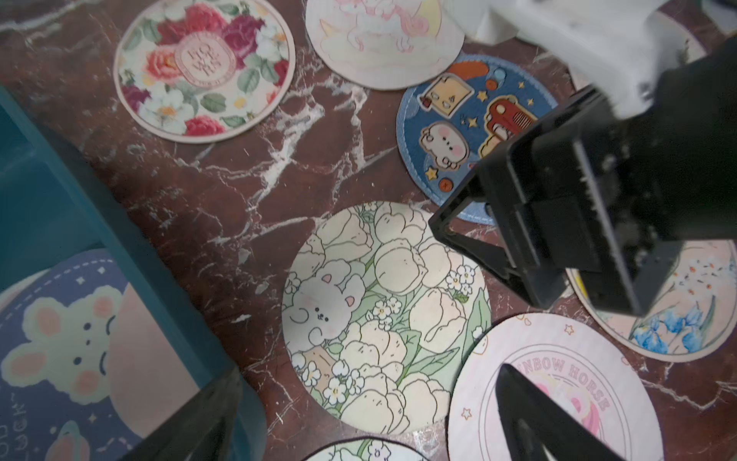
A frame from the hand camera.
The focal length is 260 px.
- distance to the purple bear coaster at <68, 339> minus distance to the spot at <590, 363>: -3 centimeters
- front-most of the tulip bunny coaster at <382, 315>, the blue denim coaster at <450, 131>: the tulip bunny coaster
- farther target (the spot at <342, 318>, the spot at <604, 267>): the spot at <342, 318>
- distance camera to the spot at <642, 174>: 8 centimeters
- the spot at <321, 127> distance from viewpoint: 26 centimeters
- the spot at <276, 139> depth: 25 centimeters
